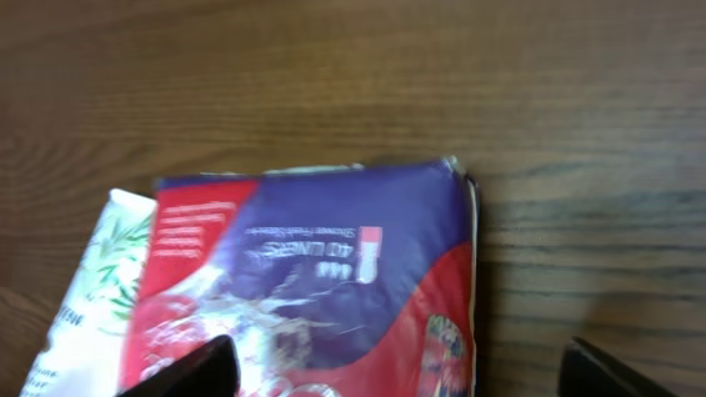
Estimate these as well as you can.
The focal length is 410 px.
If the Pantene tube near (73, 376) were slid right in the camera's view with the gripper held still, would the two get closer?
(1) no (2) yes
(2) yes
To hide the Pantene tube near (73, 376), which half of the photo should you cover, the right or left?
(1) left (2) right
(1) left
